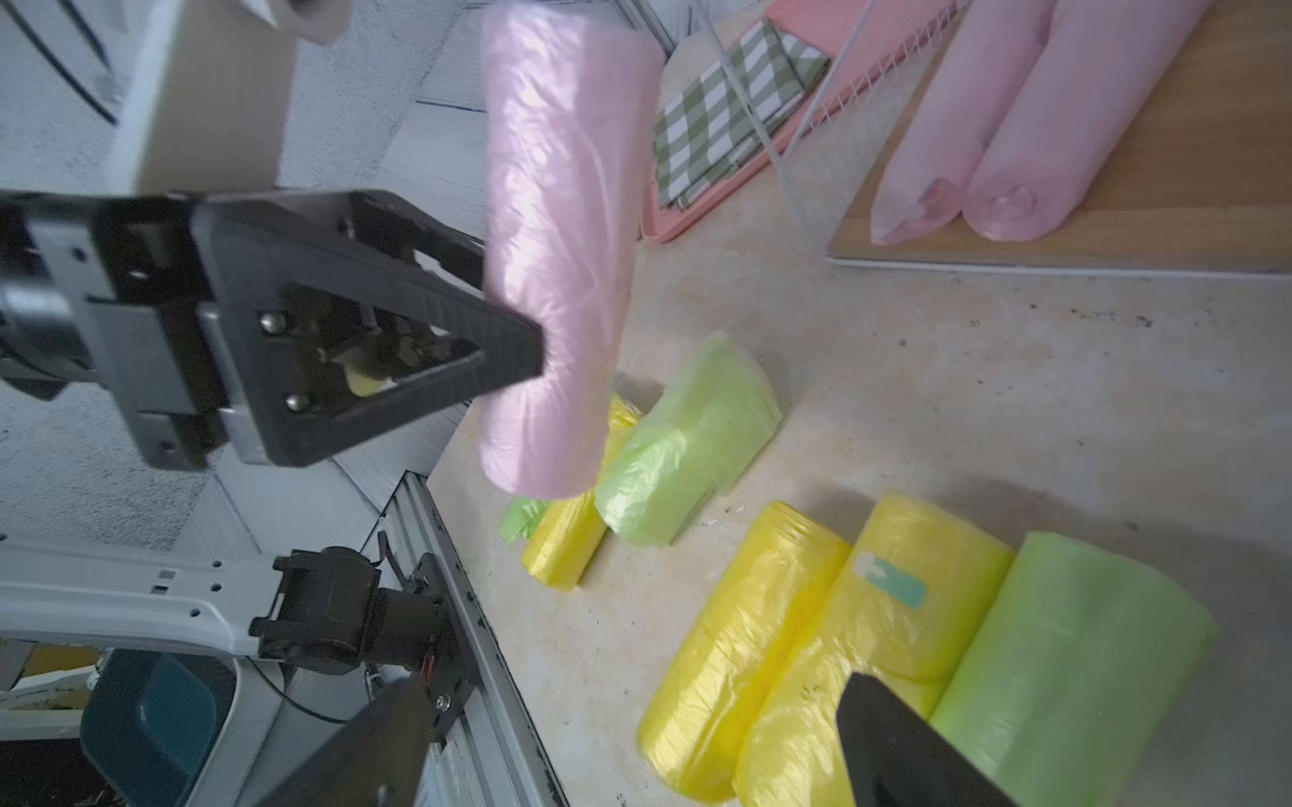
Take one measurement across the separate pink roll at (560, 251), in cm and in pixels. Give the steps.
True size ≈ 4.2 cm
Opposite edges: (486, 251), (634, 252)
Size in the image = √((634 − 486)² + (252 − 251)²) = 148 px
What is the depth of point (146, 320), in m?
0.103
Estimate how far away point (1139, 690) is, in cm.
12.8
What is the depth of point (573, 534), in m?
0.328
